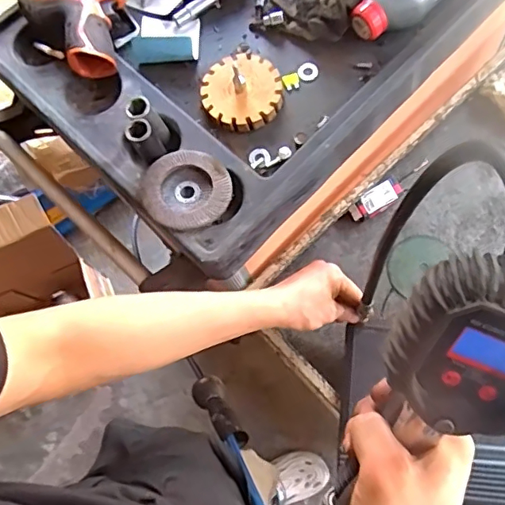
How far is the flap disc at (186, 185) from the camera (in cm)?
55.5
